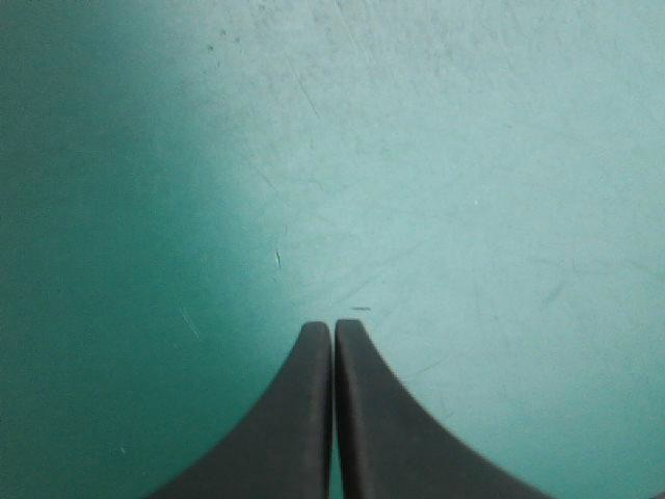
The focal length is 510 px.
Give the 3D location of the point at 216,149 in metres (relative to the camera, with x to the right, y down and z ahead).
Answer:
(-0.061, -0.041, 0.283)

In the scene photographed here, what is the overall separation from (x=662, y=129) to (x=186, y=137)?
10.44 inches

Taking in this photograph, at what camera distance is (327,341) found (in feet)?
0.34

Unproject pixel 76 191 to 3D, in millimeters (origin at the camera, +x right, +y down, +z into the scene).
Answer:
(-133, -17, 274)

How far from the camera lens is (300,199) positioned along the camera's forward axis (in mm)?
275

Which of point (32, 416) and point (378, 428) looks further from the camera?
point (32, 416)

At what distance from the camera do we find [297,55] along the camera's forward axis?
0.30 m

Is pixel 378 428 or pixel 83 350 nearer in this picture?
pixel 378 428

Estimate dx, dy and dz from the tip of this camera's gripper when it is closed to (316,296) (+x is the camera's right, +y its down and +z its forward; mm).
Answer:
(-8, 6, 140)

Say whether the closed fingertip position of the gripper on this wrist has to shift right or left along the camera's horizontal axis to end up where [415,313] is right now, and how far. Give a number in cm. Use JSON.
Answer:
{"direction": "right", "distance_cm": 4.2}

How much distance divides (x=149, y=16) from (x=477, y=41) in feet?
0.64

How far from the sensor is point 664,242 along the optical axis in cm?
27.1

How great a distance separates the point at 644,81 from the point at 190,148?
0.857ft

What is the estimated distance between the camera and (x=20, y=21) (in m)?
0.30

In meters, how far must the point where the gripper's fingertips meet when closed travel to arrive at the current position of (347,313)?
0.14

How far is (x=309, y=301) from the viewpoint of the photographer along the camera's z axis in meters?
0.26

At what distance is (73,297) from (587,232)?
0.27 metres

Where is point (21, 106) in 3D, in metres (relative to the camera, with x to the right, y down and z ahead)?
(-0.170, -0.065, 0.288)

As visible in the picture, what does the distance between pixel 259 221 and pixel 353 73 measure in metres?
0.10

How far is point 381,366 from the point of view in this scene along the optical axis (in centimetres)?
9.4

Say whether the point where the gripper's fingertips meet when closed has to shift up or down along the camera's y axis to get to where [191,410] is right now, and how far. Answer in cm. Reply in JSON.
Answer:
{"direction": "down", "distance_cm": 5.6}

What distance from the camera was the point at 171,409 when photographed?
244 millimetres

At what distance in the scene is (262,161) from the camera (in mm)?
281

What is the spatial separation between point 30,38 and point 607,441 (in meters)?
0.37
